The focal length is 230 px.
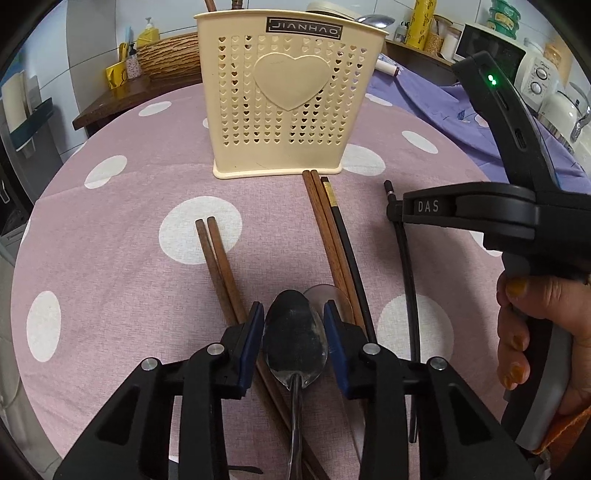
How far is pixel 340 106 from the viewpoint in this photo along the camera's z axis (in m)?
0.162

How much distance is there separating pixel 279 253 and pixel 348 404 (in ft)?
0.376

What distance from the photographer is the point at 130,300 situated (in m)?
0.128

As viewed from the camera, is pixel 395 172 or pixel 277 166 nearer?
pixel 277 166

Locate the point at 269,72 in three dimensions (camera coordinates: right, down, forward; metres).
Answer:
(-0.019, -0.126, 0.126)

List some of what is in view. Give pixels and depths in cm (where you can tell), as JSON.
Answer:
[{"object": "microwave", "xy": [495, 48]}, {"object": "metal spoon", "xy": [296, 340], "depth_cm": 11.0}, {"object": "woven basket", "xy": [166, 63]}, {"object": "cream utensil holder", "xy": [292, 100], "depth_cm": 15.0}]

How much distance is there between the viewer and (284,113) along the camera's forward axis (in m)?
0.160

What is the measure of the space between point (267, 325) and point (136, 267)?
113 mm

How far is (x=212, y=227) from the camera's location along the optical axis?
0.168m

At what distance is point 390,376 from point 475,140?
2.345 ft

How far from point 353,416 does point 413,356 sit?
0.192 feet

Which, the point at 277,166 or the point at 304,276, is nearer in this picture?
the point at 304,276

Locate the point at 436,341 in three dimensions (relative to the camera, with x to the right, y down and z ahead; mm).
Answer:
(107, 70, 136)

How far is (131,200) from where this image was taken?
0.179 metres

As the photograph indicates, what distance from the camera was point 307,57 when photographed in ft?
0.389

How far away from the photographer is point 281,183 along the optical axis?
208 millimetres

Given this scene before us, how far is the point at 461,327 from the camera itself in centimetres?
14.3

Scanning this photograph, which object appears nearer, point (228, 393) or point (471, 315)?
point (228, 393)
